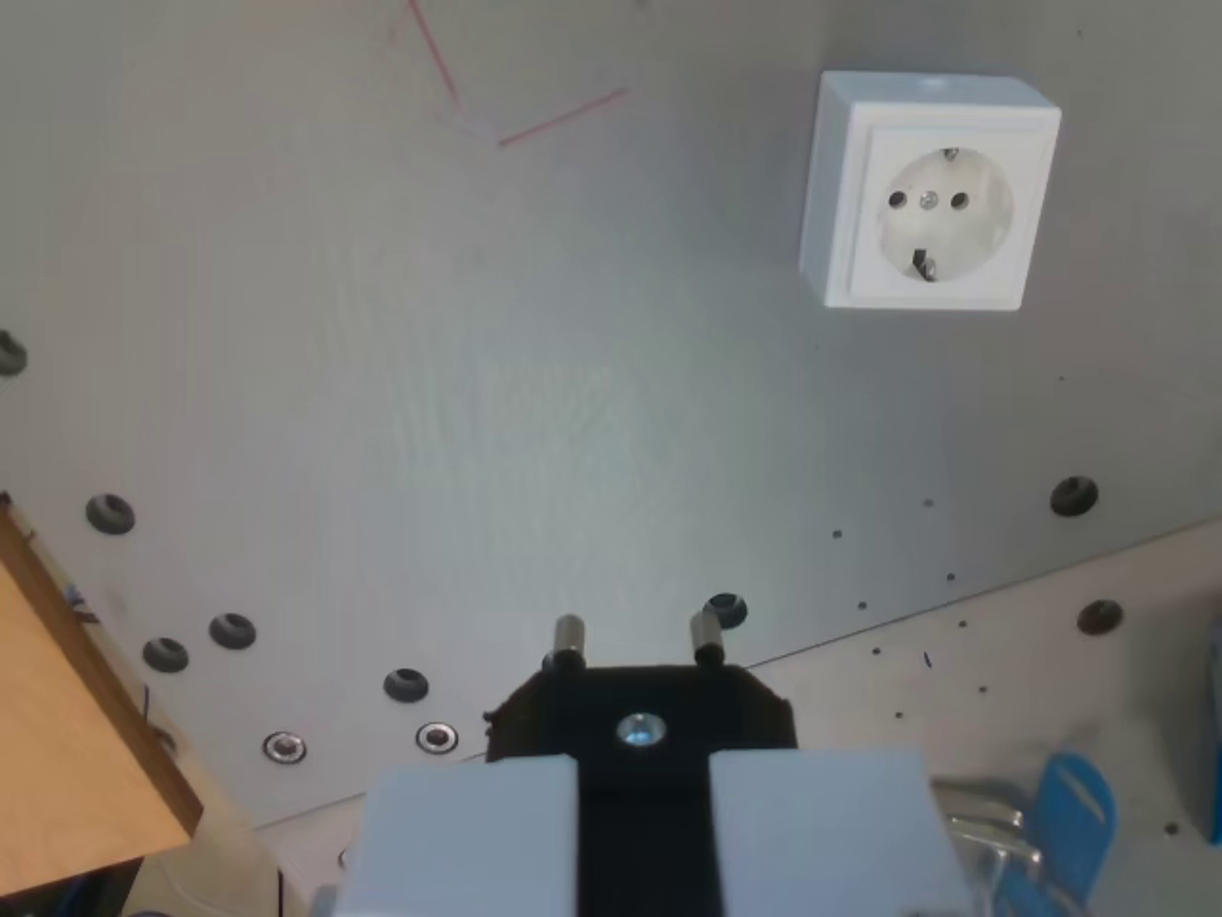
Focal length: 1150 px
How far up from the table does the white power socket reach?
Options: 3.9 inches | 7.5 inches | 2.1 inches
2.1 inches
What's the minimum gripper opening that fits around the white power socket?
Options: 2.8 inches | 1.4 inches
2.8 inches
